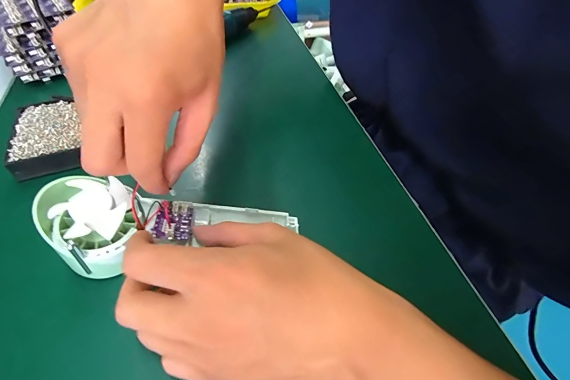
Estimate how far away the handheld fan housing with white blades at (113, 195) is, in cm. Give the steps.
Endpoints: (36, 226), (298, 226)
Actual span ≈ 19.1 cm
Span in pixels = 298 - 36 = 262 px
Focal length ≈ 300 px
Depth = focal length * actual span / span in pixels = 300 * 19.1 / 262 = 21.9 cm
